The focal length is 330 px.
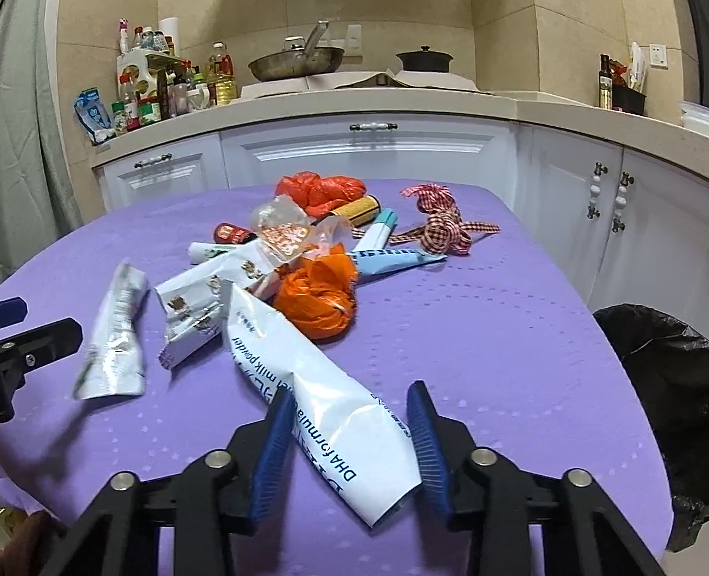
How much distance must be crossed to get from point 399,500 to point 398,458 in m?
0.014

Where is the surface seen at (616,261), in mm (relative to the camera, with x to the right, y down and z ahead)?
(513, -64, 503)

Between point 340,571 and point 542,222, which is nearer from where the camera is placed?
point 340,571

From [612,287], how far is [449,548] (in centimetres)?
66.2

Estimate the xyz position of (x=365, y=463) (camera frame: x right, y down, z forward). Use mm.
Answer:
(3, 55, 95)

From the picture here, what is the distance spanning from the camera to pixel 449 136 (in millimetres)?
802

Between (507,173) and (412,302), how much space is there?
2.763 feet

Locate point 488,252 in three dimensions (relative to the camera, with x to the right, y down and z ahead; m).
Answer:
(0.112, -0.031, 0.263)

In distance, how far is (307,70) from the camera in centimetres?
85.8

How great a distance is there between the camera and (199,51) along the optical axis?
3.343 ft

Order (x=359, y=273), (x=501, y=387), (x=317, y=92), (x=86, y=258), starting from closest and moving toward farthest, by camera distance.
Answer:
(x=501, y=387) → (x=359, y=273) → (x=86, y=258) → (x=317, y=92)

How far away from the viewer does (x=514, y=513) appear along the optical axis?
5.3 cm

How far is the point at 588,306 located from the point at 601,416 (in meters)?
0.629

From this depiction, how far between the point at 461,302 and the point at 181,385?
17.1 centimetres

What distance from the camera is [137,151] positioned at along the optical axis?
28.70 inches

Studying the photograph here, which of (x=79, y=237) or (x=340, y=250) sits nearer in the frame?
(x=340, y=250)

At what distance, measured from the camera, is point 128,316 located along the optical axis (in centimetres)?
18.2

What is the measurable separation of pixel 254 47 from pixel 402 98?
81.6cm

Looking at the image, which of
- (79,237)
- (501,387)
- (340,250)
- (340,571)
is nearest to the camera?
(340,571)

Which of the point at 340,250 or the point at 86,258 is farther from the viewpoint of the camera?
the point at 86,258

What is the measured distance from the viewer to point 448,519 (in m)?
0.060

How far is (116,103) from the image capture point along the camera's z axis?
0.678m

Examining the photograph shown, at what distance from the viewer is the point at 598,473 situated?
0.093 meters
